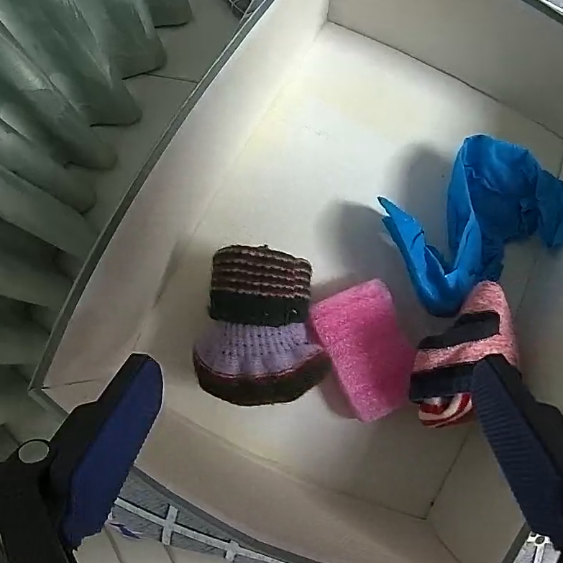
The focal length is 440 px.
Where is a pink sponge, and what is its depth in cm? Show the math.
Pixel: (363, 356)
Edge pixels: (342, 291), (393, 411)
Size in the image = √((393 − 342)² + (411 − 291)²) = 130 px
Physical size ≈ 6.8 cm
Depth = focal length × physical size ÷ size in the image = 440 × 6.8 ÷ 130 = 23.0 cm
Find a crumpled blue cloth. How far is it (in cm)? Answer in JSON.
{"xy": [478, 226], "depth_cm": 23.6}
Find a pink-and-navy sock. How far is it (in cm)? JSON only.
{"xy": [460, 356], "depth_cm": 18.4}
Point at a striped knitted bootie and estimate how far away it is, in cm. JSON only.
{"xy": [259, 327], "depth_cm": 19.3}
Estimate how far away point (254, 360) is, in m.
0.188
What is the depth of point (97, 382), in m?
0.188
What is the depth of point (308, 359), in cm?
19.3
